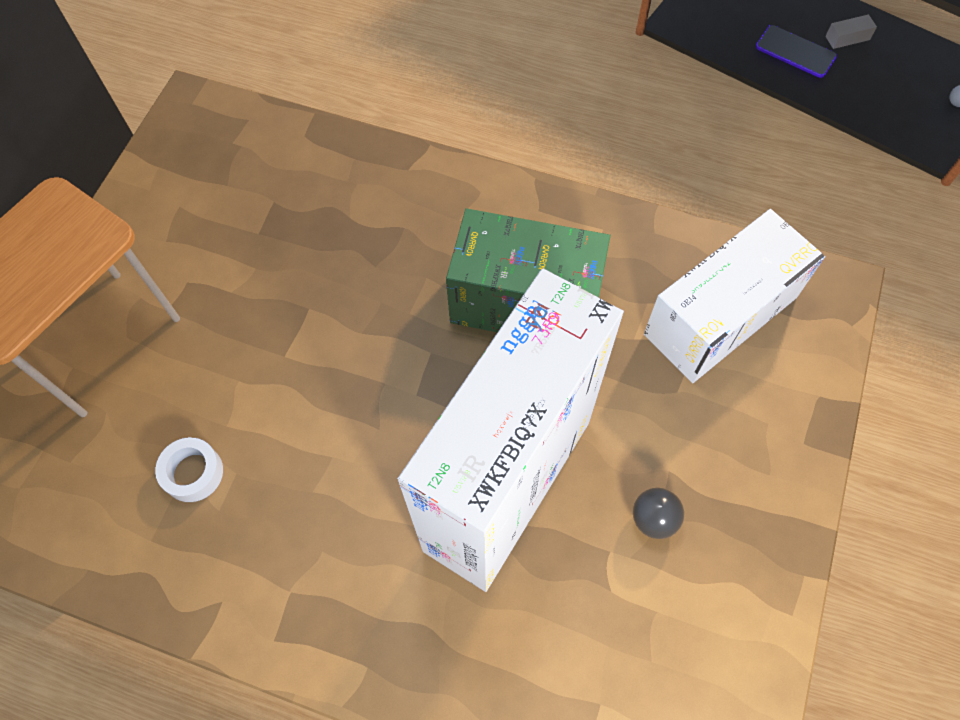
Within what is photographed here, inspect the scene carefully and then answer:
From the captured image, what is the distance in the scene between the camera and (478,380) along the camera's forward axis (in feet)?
1.67

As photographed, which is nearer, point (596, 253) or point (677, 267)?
point (596, 253)

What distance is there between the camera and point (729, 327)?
0.67 m

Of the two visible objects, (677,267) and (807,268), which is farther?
(677,267)

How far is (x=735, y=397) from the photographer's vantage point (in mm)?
723

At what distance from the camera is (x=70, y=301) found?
0.62m

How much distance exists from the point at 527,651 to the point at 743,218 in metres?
1.10

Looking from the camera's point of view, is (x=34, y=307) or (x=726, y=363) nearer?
(x=34, y=307)

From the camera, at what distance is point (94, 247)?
634 millimetres

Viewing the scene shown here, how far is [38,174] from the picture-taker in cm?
91.9

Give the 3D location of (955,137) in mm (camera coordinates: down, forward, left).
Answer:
(-417, 1585, -892)

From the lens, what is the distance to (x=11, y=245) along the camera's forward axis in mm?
636

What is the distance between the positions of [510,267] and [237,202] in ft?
0.97

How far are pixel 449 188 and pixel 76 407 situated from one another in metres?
0.39

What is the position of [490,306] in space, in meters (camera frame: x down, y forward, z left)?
(-0.045, 0.708, -0.009)

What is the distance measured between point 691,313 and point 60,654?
1068mm

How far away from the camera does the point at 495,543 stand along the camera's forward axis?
54.5cm
